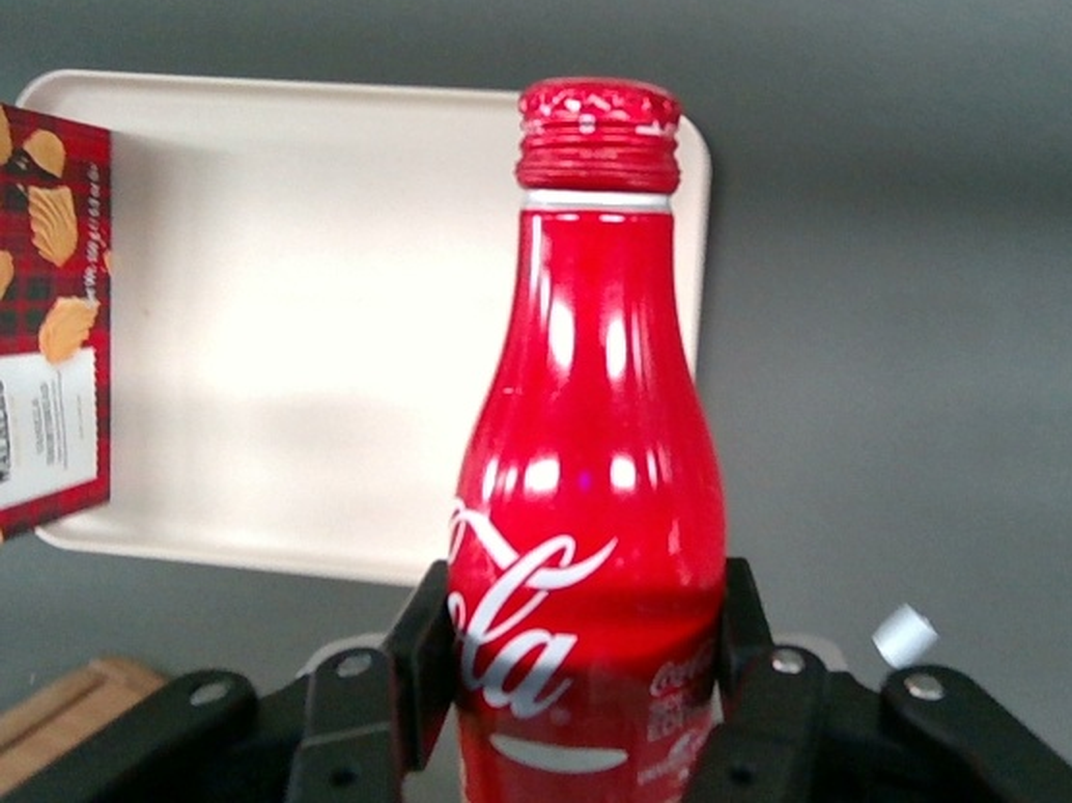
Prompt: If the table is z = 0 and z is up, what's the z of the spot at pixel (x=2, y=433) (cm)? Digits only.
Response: 6.8

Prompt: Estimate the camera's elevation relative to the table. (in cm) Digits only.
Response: 40.3

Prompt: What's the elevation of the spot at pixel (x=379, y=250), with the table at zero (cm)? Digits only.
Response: 0.0

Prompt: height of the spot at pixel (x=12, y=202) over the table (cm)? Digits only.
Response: 6.5

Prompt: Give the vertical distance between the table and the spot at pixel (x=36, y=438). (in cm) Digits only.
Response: 4.9

